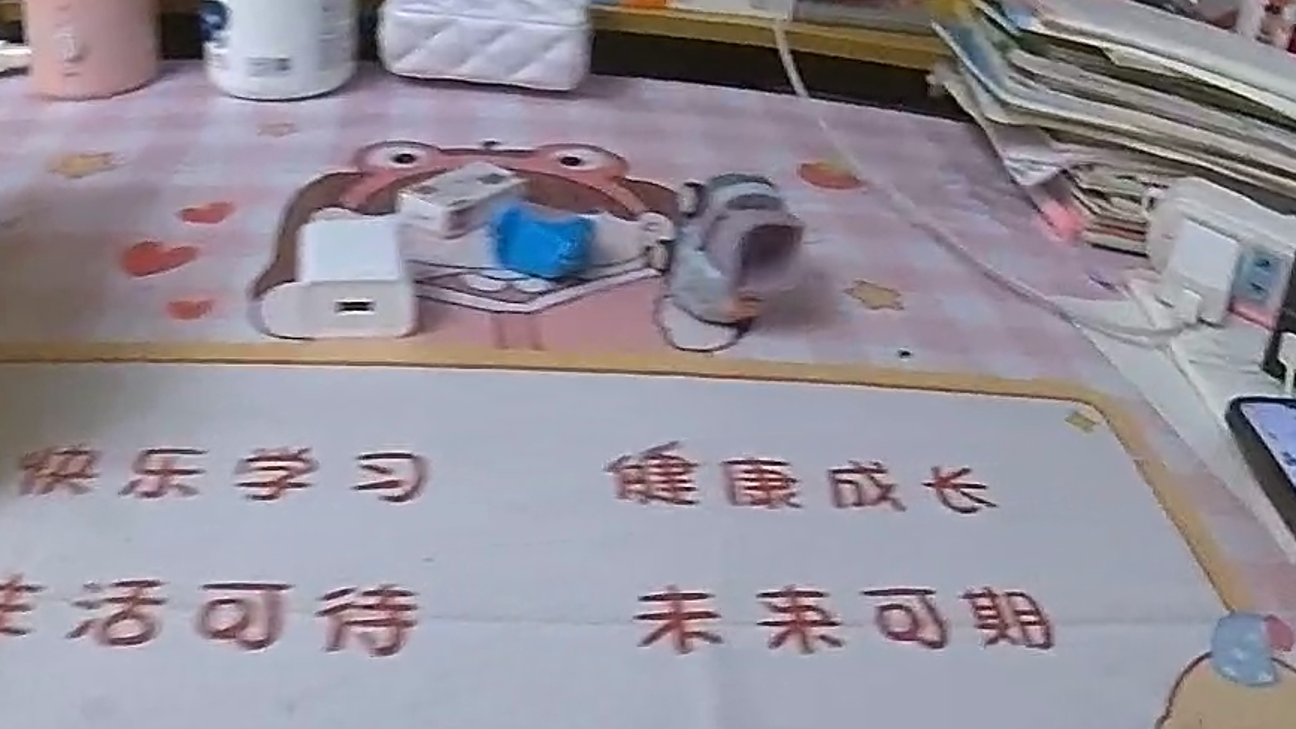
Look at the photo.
Input: Going left to right through the image, is the blue block located at x=539, y=247 the first of the blue block located at x=539, y=247 and the green-lidded jar you would count? Answer in JSON.
Output: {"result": "no"}
Input: Which side of the green-lidded jar needs a block so the white pouch can't slide sideways into it, right or left, from the camera's view? Answer in JSON.
Output: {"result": "right"}
Input: Suppose a lens blur is added that grows stronger with distance from the camera. Which of the white charger or the white pouch would be less blurred? Answer in JSON.
Output: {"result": "the white charger"}
Input: To move the white charger toward the middle of the image, do I slide it left or right? Answer in JSON.
Output: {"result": "right"}
